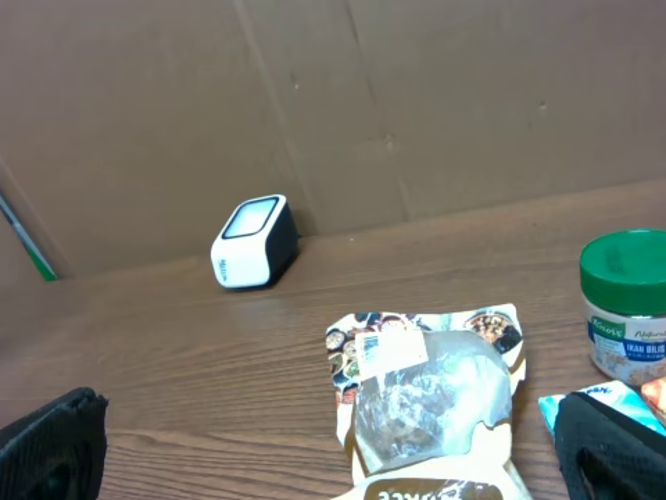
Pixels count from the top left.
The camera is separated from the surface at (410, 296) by 18.6 inches.
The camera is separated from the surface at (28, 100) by 31.0 inches.
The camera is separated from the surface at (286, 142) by 25.7 inches.
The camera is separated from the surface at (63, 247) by 37.9 inches.
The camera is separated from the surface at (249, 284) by 23.6 inches.
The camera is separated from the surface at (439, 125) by 22.3 inches.
